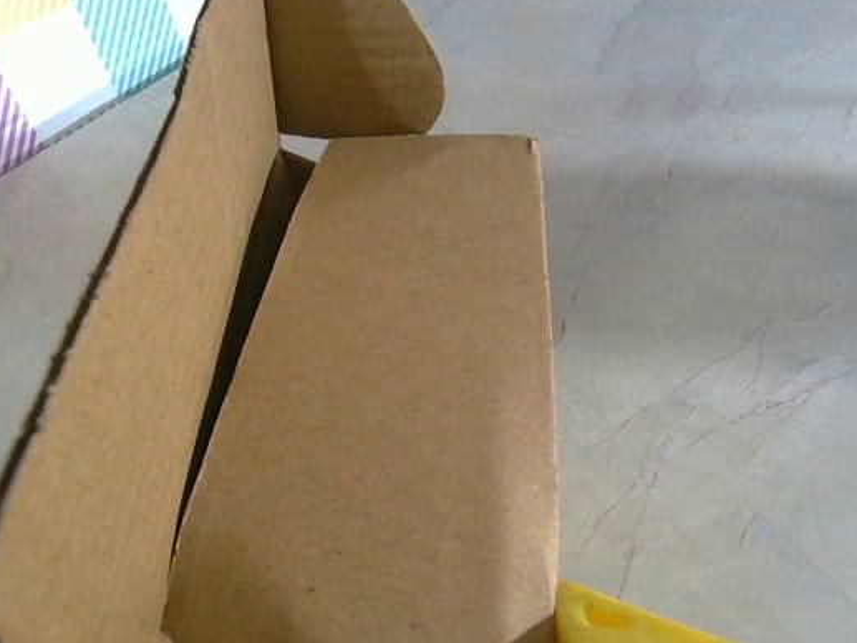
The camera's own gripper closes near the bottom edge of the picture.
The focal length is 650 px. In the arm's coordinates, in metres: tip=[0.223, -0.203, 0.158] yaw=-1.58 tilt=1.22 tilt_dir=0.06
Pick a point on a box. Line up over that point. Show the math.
Box: at (297, 388)
Spot straight below the gripper: (350, 627)
Offset right in the image ≈ -0.004 m
Offset up in the image ≈ 0.028 m
Image right, in the arm's axes = (cos(yaw), sin(yaw)) = (cos(-1.58), sin(-1.58)) = (-0.009, -1.000)
Image up, in the arm's axes = (-sin(yaw), cos(yaw)) = (1.000, -0.009)
Move = offset right × image right + offset up × image up = -0.004 × (-0.009, -1.000) + 0.028 × (1.000, -0.009) = (0.028, 0.004) m
Target = tip + move = (0.223, -0.203) + (0.028, 0.004) = (0.251, -0.199) m
Length of the move = √(0.028² + 0.004²) = 0.028 m
Lined up before the move (within 0.02 m)? 0.028 ≥ 0.02, so no
